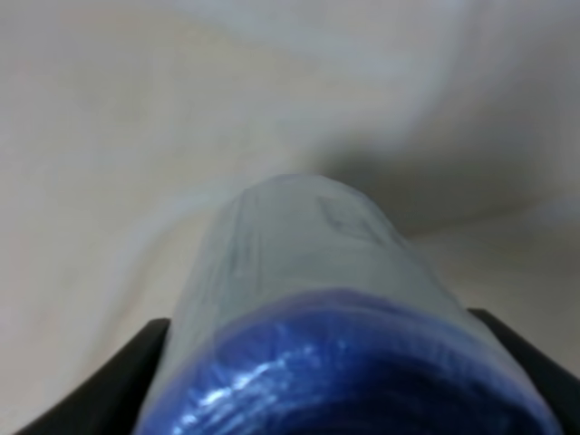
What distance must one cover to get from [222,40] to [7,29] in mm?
82

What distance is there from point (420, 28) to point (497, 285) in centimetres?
12.8

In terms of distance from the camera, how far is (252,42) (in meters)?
0.234

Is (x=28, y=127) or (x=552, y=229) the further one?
(x=552, y=229)

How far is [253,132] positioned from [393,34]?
7.4 centimetres

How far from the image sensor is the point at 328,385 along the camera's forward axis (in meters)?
0.083

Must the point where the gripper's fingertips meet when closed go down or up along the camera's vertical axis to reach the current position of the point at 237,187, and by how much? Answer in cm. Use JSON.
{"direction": "up", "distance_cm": 4.5}

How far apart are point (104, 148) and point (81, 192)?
22mm

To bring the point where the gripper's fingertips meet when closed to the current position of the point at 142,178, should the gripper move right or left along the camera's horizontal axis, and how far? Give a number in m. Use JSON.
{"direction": "left", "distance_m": 0.069}

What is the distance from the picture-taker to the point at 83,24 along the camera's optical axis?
219 millimetres

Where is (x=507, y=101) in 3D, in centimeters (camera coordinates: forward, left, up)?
(25.7, -9.9, 5.5)

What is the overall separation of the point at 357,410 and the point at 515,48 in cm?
21.8

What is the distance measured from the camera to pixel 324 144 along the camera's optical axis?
0.821 ft

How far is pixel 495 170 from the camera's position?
26.5 cm

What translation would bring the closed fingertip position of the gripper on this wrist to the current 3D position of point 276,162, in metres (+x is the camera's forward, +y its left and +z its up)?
(0.126, 0.012, 0.057)

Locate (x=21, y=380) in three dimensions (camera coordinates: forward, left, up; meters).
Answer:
(0.247, 0.122, -0.071)

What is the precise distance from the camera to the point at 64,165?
0.231 meters

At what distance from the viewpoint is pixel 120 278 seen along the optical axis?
24.8cm

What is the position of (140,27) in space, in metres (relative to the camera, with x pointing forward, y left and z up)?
(0.223, 0.062, 0.078)

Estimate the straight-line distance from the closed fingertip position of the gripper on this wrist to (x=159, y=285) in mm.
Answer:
146

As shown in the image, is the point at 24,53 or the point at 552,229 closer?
the point at 24,53

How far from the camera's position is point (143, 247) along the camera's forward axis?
247 millimetres

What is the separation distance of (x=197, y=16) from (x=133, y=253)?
10.5cm

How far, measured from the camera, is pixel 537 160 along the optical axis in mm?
267
